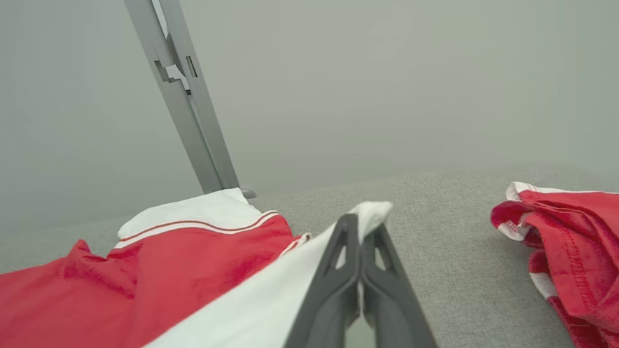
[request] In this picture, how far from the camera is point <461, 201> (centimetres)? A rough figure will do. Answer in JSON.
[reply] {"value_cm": 34}
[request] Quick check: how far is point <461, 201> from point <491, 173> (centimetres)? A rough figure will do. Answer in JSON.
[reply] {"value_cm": 8}
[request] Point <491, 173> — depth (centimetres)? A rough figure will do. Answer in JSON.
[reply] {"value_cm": 38}
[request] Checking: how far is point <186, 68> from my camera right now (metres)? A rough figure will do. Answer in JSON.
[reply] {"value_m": 0.63}
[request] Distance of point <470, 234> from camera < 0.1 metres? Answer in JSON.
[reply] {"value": false}
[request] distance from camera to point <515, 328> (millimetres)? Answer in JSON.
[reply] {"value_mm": 198}
